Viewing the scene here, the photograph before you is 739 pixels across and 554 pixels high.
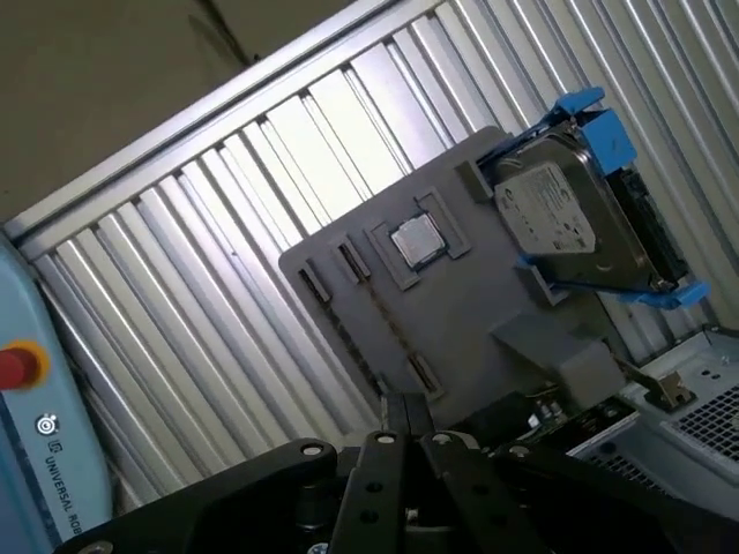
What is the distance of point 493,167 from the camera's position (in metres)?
0.321

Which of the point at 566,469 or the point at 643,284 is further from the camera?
the point at 643,284

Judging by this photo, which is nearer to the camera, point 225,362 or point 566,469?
point 566,469

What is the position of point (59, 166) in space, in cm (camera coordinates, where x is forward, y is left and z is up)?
(111.5, 76.9, 28.6)

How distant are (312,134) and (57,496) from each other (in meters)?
0.342

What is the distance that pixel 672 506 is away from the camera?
8.3 cm

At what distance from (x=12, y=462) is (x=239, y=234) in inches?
9.60

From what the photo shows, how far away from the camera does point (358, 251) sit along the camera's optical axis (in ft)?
1.174

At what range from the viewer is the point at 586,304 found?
1.236 ft

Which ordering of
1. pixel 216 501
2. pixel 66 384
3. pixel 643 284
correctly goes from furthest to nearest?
pixel 66 384 → pixel 643 284 → pixel 216 501

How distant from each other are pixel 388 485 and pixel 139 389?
0.349m

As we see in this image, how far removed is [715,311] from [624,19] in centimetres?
25.4

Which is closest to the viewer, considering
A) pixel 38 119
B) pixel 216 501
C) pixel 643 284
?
pixel 216 501

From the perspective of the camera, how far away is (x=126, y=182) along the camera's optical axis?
1.172 ft

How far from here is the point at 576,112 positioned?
20.8 centimetres

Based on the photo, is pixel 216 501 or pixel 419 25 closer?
pixel 216 501

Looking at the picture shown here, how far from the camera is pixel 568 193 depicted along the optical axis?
248mm

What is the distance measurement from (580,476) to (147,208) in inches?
14.31

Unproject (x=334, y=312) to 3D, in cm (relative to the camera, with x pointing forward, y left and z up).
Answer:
(36.5, 2.9, -2.4)

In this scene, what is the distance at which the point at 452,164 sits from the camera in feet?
1.178

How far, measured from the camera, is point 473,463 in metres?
0.097

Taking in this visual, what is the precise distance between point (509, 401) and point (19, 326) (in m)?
0.368

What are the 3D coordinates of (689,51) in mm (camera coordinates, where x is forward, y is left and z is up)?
(365, -258, 187)
